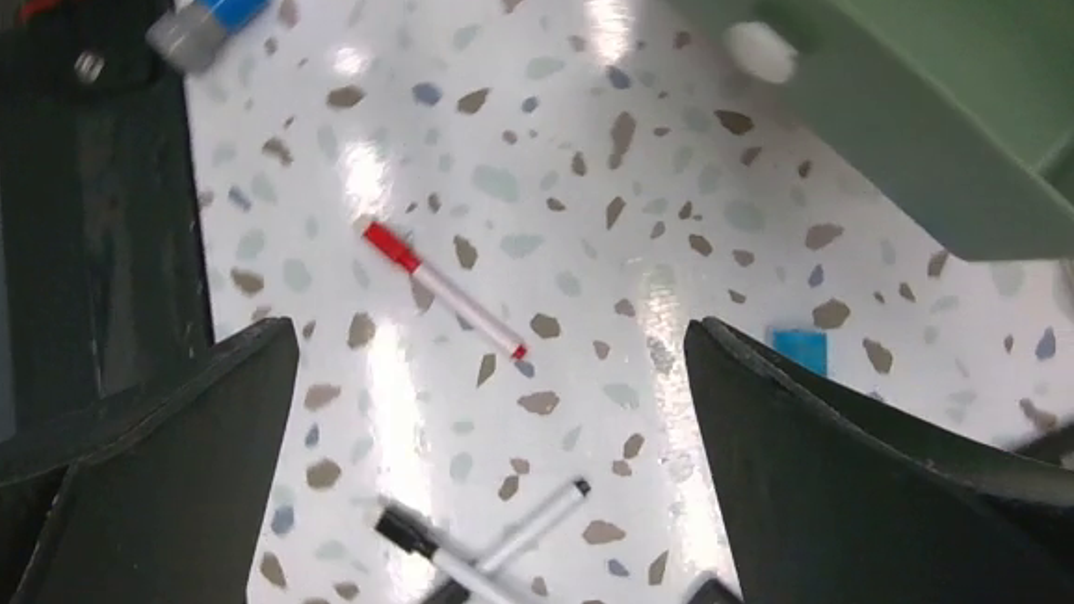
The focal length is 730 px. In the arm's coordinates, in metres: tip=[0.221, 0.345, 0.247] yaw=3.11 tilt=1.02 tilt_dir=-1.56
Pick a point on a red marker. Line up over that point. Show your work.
Red marker: at (378, 235)
Spot straight below the gripper: (523, 346)
Error right in the picture ≈ -0.075 m
Error up in the picture ≈ 0.057 m
Picture right, in the arm's axes = (cos(yaw), sin(yaw)) = (cos(3.11), sin(3.11)) = (-1.000, 0.032)
Picture up, in the arm's axes = (-sin(yaw), cos(yaw)) = (-0.032, -1.000)
Move = error right × picture right + error up × picture up = -0.075 × (-1.000, 0.032) + 0.057 × (-0.032, -1.000) = (0.073, -0.059) m
New position = tip + move = (0.221, 0.345) + (0.073, -0.059) = (0.294, 0.286) m
Distance to move = √(0.073² + (-0.059)²) = 0.094 m
Lined up already (within 0.02 m)? 0.094 ≥ 0.02, so no
